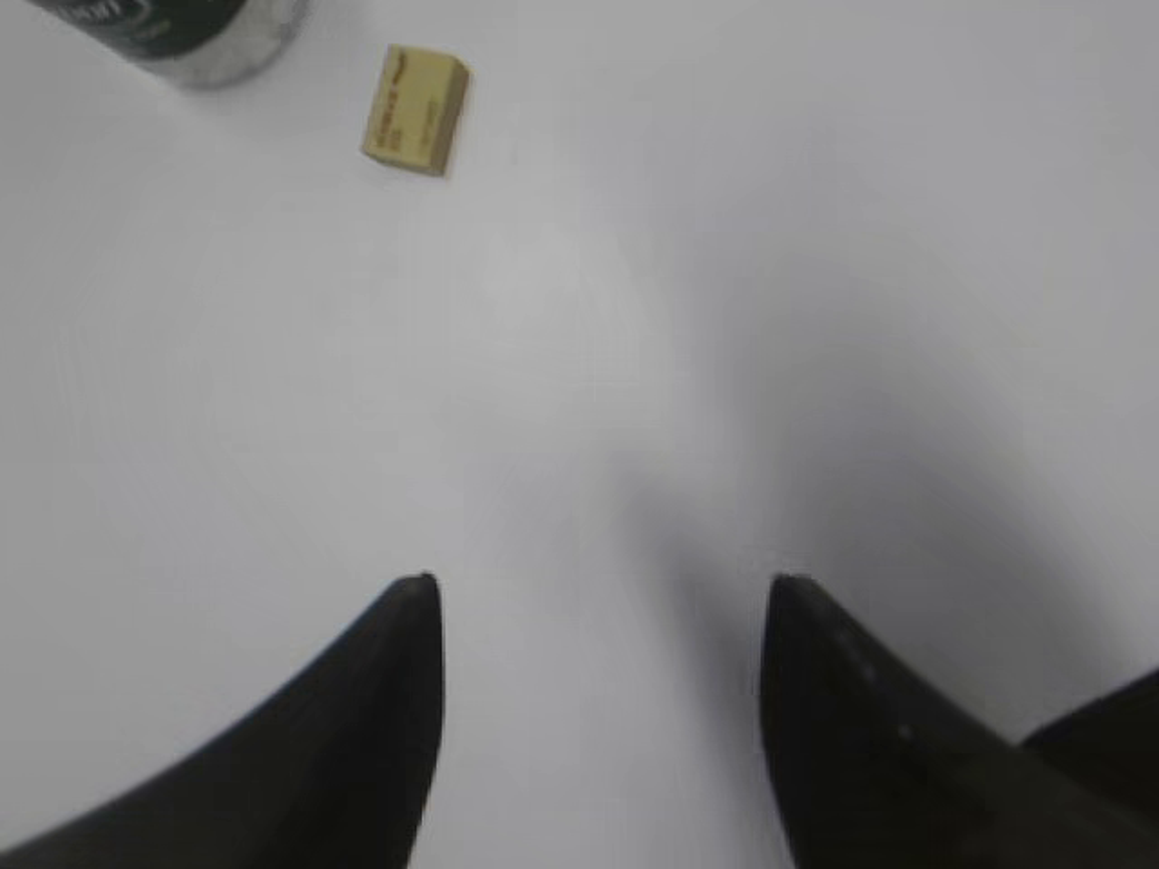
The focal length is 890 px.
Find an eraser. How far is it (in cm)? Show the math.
Location: (421, 95)
Edges: (401, 167), (431, 52)
Span in the image = sqrt((431 - 401)**2 + (167 - 52)**2) = 119 px
Actual span ~ 3.1 cm
Depth = focal length * actual span / span in the image = 890 * 3.1 / 119 = 23.2 cm
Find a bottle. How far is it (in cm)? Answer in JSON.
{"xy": [203, 44], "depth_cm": 23.4}
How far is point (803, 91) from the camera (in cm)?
22.8
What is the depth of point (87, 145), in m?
0.261
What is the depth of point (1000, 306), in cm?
22.0
